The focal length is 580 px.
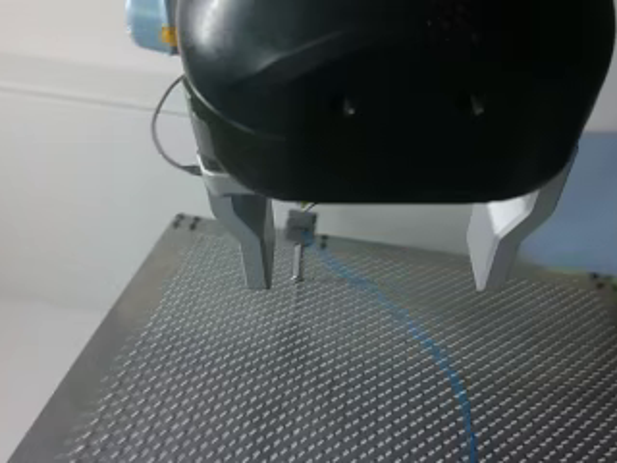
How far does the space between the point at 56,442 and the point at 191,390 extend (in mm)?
158

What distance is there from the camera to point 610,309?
0.964 meters

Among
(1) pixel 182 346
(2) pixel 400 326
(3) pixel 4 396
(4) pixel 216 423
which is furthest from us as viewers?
(3) pixel 4 396

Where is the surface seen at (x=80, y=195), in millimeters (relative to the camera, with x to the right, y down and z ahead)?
(-631, -98, 1655)

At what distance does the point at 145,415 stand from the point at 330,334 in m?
0.280

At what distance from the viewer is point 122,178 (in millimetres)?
1607

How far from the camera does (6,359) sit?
1631 millimetres

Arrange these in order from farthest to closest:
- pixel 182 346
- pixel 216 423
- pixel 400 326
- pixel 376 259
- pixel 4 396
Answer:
pixel 4 396 > pixel 376 259 > pixel 400 326 > pixel 182 346 > pixel 216 423

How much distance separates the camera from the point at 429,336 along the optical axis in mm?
864

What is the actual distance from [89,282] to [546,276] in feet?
4.411

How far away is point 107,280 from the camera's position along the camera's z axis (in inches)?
70.77

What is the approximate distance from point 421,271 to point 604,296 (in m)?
0.319

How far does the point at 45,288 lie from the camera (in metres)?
1.850

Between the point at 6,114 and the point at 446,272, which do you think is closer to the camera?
the point at 446,272

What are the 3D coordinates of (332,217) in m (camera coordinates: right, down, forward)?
(0.063, -0.038, 1.533)

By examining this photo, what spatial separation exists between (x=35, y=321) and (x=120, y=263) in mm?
313

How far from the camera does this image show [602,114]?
1552 mm

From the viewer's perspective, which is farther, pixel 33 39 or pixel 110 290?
pixel 110 290

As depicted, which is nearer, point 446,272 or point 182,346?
point 182,346

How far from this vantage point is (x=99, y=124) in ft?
5.042

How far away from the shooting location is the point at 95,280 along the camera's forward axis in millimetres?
1805

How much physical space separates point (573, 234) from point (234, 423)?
0.825m

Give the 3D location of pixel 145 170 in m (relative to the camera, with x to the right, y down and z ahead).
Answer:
(-0.433, -0.161, 1.586)
